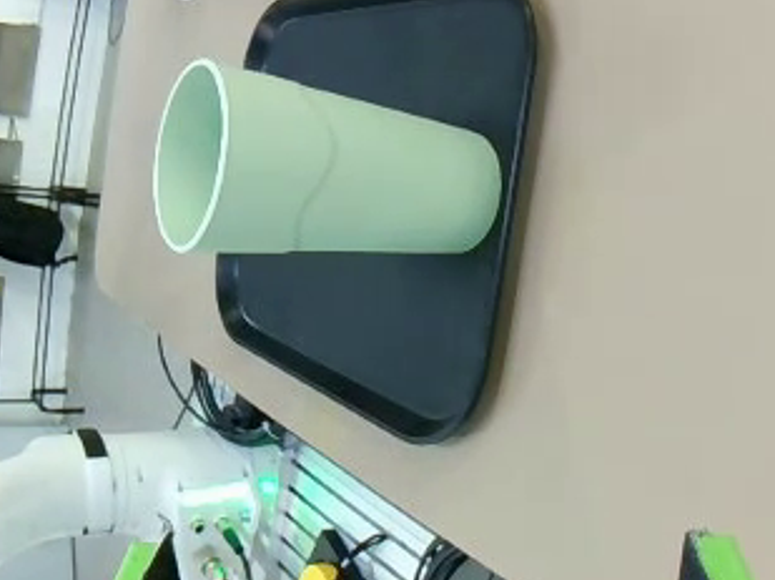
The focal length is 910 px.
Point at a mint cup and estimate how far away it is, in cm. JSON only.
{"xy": [272, 164], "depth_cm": 37.7}
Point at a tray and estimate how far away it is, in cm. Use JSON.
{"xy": [390, 332], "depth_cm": 54.5}
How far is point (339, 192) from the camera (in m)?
0.402
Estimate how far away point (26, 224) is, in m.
3.786
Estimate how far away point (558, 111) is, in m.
0.434
